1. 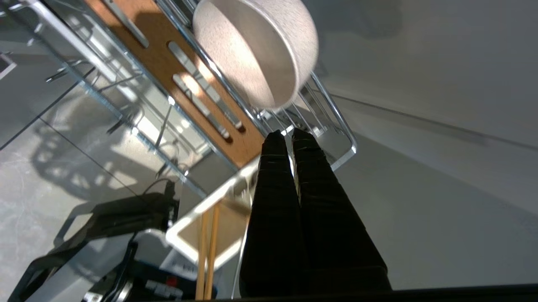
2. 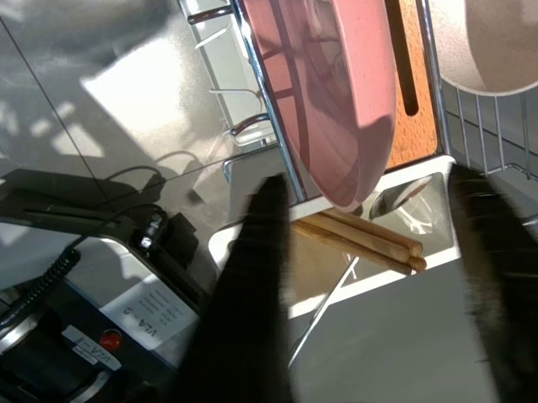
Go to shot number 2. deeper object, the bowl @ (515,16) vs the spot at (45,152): spot at (45,152)
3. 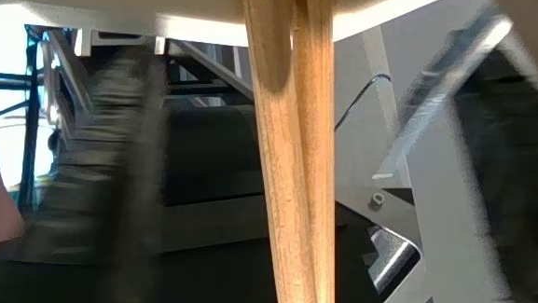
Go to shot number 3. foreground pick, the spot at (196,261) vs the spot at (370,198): spot at (196,261)
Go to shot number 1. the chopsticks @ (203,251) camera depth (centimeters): 31.6
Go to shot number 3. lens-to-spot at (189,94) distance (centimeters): 58.7
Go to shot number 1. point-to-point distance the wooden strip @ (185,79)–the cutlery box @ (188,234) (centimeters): 17.4
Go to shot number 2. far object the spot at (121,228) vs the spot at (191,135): spot at (191,135)
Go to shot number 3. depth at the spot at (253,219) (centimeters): 42.0
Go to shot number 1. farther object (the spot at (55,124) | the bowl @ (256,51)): spot at (55,124)
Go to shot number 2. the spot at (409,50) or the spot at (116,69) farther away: spot at (116,69)
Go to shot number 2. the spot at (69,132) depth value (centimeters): 80.0
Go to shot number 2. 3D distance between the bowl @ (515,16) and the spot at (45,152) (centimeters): 77.3
